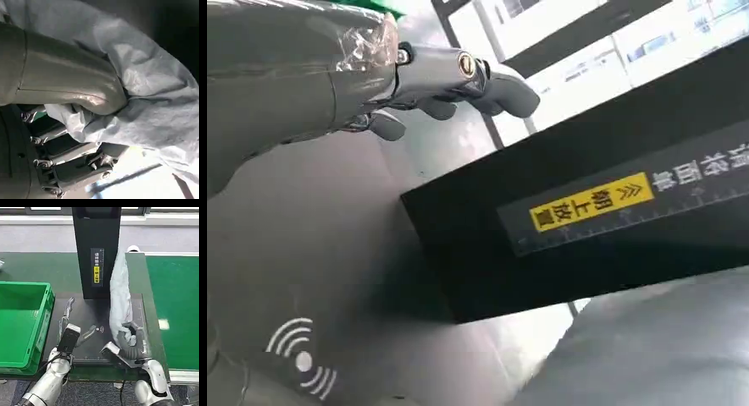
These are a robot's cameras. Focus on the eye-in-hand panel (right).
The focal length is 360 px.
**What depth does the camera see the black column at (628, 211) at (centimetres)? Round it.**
~28 cm

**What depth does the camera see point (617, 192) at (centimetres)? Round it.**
~28 cm

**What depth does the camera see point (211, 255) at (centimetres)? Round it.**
~19 cm

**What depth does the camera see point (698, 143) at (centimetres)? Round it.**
~25 cm

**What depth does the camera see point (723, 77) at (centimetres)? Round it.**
~24 cm

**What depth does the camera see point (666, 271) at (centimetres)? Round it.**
~28 cm

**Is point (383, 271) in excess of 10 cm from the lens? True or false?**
True

